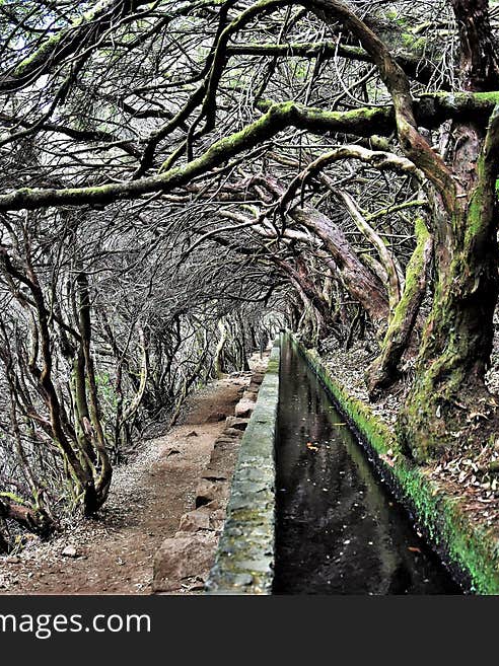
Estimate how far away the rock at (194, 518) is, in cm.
597.3
